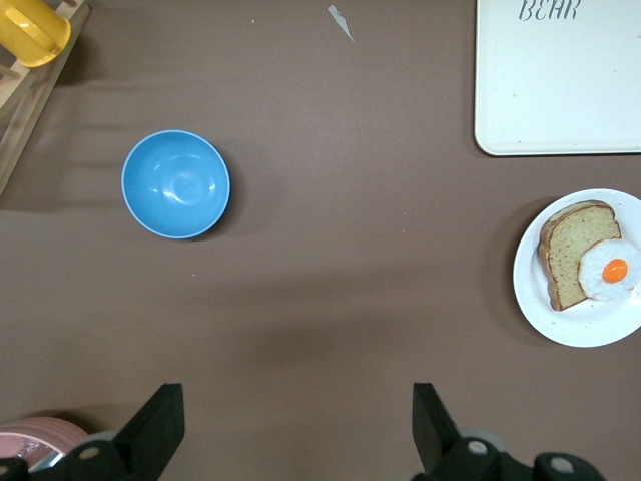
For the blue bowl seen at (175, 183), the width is 13.4 cm.
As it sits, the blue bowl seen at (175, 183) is 4.1 cm tall.
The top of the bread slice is 4.0 cm above the table.
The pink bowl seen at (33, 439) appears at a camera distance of 49.0 cm.
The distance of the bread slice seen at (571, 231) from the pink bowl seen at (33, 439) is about 74.7 cm.
